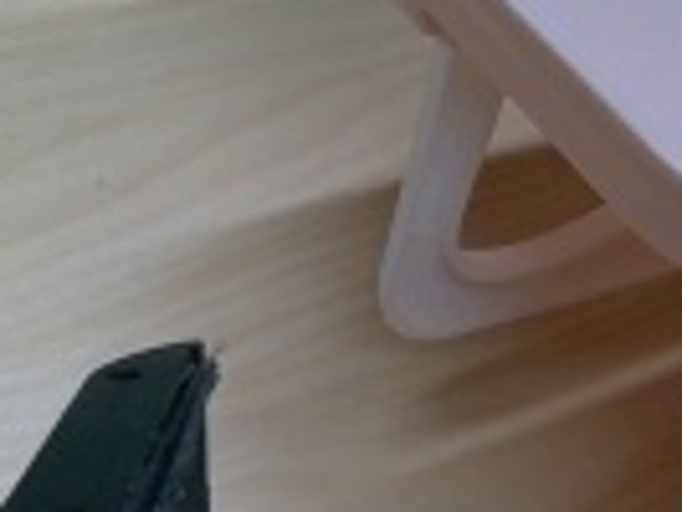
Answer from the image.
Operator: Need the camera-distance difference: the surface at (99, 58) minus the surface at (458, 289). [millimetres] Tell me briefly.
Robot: The surface at (99, 58) is 63 mm farther back.
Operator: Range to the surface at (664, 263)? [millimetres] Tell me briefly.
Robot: The surface at (664, 263) sits about 314 mm away.
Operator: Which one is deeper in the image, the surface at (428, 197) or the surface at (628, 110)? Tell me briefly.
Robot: It's the surface at (428, 197).
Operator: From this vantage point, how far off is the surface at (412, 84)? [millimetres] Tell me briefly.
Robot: It's roughly 337 mm from the lens.
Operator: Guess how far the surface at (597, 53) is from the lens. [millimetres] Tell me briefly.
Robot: Its depth is about 220 mm.
